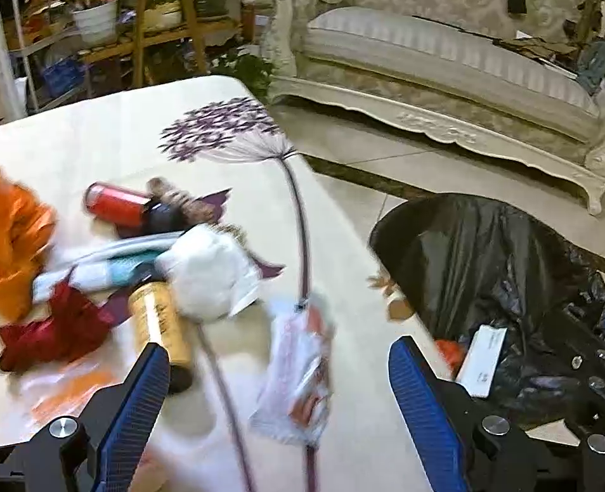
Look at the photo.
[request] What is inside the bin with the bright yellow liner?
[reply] The liner is black; a white box-like item and something orange-red are inside.
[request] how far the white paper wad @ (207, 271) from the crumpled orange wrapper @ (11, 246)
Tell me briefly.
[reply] Close to 4.8 inches.
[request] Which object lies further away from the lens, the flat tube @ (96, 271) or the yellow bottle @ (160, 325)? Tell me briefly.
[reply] The flat tube, by depth.
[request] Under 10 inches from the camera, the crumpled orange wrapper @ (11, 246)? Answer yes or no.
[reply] yes
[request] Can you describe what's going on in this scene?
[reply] A gripper's two fingers reach over a pale table with a purple flower design, where crumpled wrappers, small cylindrical containers and other bits of litter are scattered. Beside the table is a bin lined with a plastic bag. An ornate sofa and some plants on shelves are in the background.
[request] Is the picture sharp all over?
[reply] No, it looks rather soft, with some blur on the items at the left of the table.
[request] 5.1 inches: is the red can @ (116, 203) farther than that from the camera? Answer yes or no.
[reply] yes
